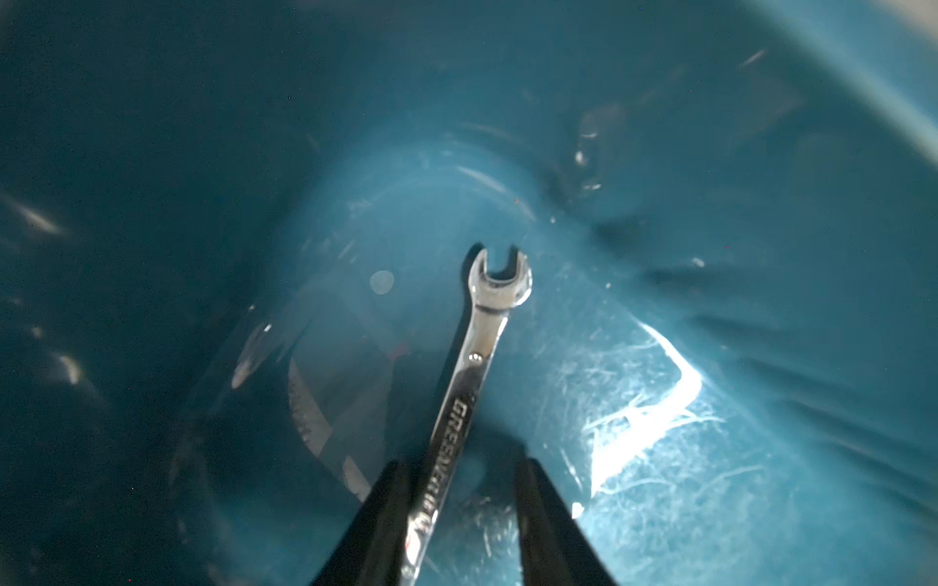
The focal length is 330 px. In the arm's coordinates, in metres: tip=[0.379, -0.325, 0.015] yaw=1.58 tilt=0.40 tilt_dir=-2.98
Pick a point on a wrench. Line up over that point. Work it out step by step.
Wrench: at (496, 298)
Going straight down, the gripper lands at: (465, 473)
Error right in the picture ≈ 0.008 m
Error up in the picture ≈ 0.049 m
Picture right, in the arm's axes = (cos(yaw), sin(yaw)) = (cos(1.58), sin(1.58)) = (-0.009, 1.000)
Picture up, in the arm's axes = (-sin(yaw), cos(yaw)) = (-1.000, -0.009)
Move = error right × picture right + error up × picture up = 0.008 × (-0.009, 1.000) + 0.049 × (-1.000, -0.009) = (-0.049, 0.008) m
Target = tip + move = (0.379, -0.325) + (-0.049, 0.008) = (0.330, -0.317) m
Distance to move = √((-0.049)² + 0.008²) = 0.050 m
Lined up already (within 0.02 m)? 0.050 ≥ 0.02, so no
